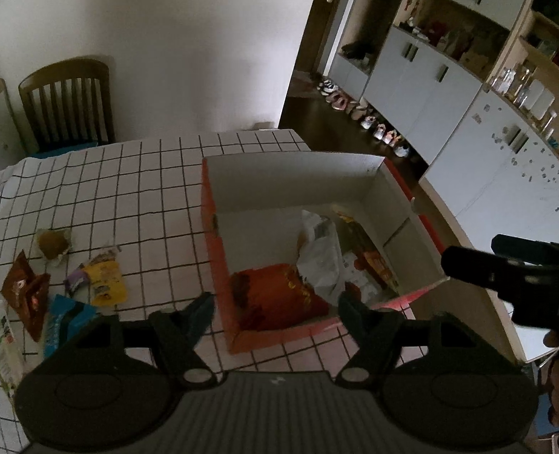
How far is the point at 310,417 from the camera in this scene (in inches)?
1.74

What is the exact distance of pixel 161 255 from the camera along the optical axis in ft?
1.081

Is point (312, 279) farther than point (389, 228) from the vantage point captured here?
No

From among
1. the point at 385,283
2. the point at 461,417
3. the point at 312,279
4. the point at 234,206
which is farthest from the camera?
the point at 234,206

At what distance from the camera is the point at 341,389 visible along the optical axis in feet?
0.173

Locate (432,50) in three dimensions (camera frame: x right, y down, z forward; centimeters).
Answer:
(113.3, -131.3, 142.2)

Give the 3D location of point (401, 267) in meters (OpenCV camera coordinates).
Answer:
(0.187, 0.061, 0.378)

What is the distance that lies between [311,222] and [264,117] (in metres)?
1.076

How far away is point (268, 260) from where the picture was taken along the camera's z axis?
361 mm

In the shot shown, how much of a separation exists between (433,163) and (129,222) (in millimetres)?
1997

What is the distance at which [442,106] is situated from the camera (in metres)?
1.511

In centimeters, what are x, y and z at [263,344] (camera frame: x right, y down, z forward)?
(-1.7, 12.5, 26.5)

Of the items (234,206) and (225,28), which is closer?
(234,206)

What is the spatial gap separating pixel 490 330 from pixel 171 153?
192.0 centimetres

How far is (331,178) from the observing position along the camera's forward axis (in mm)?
398

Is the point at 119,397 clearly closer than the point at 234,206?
Yes

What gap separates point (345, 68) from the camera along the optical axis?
2350mm

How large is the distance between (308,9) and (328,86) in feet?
5.633

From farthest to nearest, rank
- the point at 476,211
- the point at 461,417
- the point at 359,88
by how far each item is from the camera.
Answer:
1. the point at 359,88
2. the point at 476,211
3. the point at 461,417

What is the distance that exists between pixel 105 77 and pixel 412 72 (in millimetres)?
2034

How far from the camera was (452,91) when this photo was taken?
54.98 inches

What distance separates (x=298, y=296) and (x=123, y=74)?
1057 mm

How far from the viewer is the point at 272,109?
122.6 cm
